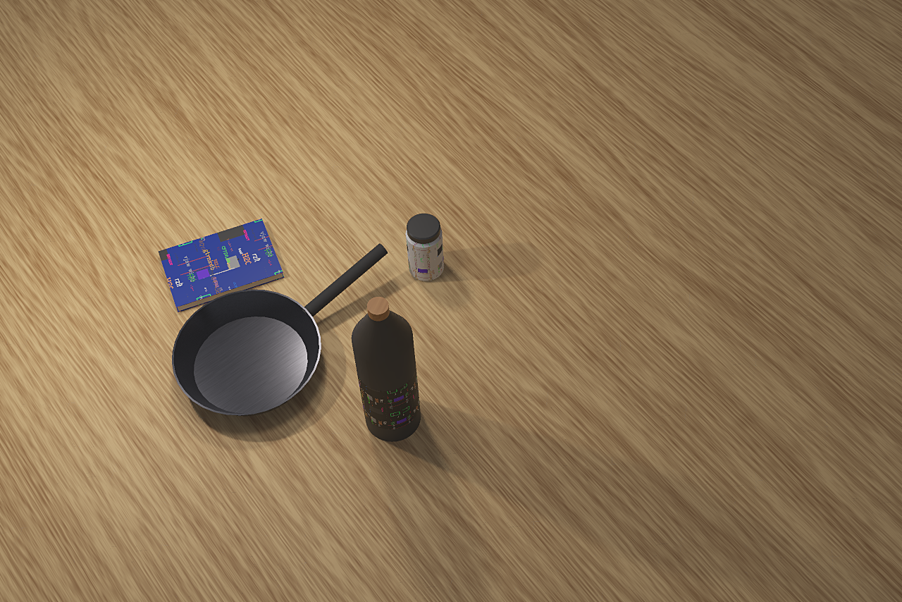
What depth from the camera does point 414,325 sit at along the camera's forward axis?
2.000 metres

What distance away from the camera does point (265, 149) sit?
223.6cm

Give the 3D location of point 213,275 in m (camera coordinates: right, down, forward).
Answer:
(-0.407, -0.043, 2.052)

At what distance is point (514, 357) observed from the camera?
77.14 inches

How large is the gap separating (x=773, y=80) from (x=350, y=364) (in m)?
1.003

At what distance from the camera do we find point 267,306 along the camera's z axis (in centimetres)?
200.4

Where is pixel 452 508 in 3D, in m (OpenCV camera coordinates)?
(0.003, 0.313, 1.808)

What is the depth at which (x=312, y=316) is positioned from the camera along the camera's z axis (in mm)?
1979

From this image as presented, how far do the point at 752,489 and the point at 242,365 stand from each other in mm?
831

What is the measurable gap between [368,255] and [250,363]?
0.264m

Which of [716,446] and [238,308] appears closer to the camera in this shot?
[716,446]

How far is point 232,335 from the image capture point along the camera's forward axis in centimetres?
199.5

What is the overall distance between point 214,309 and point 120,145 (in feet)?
1.516

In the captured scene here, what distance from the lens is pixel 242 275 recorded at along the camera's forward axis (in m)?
2.051

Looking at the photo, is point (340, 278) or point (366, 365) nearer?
point (366, 365)

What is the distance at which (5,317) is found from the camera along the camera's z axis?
2.033 m

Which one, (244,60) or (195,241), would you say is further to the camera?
(244,60)
